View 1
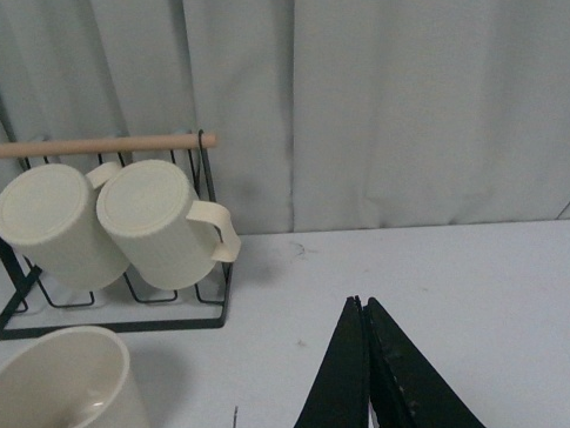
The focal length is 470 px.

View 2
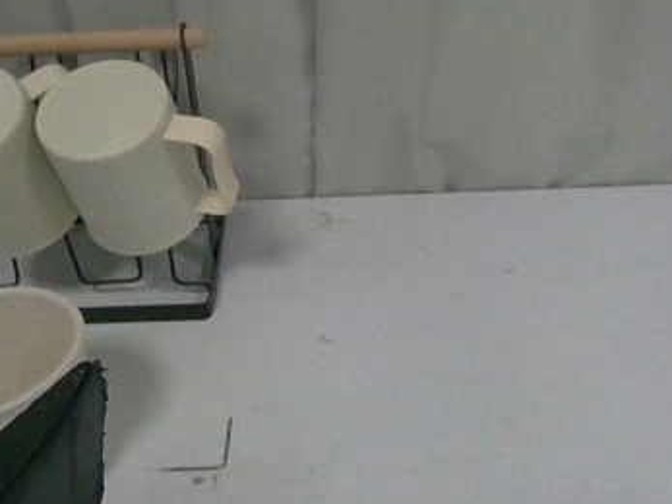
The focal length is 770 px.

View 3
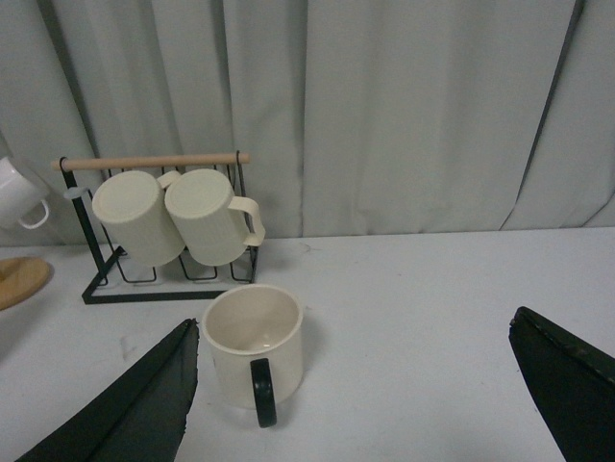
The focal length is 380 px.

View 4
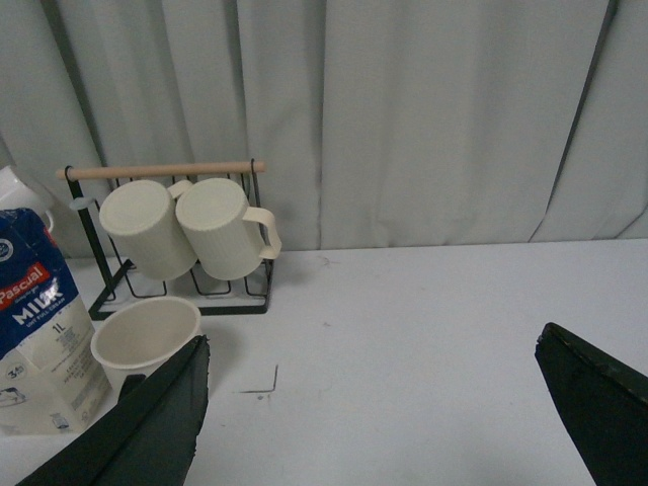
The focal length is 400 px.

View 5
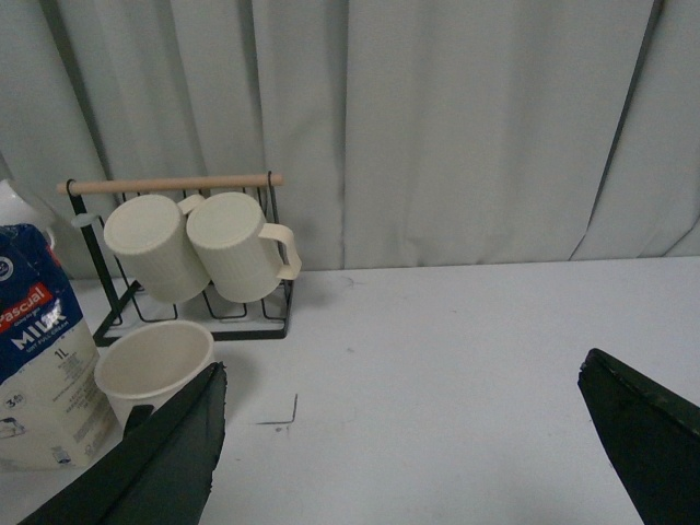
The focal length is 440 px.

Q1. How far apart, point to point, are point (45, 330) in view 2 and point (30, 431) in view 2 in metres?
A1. 0.343 m

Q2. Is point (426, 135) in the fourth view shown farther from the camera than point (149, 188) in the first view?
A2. yes

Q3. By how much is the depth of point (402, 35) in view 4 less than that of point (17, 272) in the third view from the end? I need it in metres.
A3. 0.109 m

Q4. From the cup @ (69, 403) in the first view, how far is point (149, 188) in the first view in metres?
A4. 0.183 m

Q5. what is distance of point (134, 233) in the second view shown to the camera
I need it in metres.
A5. 0.460 m

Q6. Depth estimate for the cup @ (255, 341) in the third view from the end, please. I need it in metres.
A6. 0.441 m

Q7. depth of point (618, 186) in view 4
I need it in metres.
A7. 0.568 m

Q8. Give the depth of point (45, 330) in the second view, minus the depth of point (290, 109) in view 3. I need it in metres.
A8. -0.094 m

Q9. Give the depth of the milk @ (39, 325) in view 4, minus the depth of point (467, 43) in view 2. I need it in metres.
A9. -0.221 m

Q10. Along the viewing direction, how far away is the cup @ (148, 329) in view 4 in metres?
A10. 0.408 m

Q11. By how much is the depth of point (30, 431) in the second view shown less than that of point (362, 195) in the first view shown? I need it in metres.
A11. 0.455 m

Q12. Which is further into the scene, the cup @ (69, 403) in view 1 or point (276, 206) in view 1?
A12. point (276, 206) in view 1

